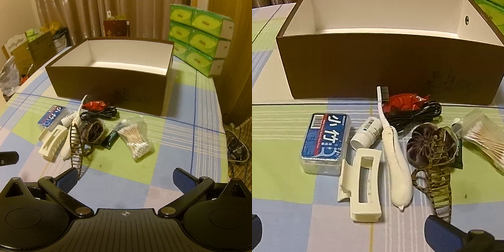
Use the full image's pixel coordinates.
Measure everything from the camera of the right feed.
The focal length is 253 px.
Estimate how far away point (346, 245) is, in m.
0.282
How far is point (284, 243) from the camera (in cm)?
29.4
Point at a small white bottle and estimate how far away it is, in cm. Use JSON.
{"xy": [366, 133], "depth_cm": 32.6}
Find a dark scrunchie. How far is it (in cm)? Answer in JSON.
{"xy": [425, 144], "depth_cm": 29.0}
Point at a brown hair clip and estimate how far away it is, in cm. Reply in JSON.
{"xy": [438, 184], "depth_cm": 27.1}
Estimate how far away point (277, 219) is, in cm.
31.3
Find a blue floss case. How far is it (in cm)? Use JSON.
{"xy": [324, 144], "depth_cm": 31.6}
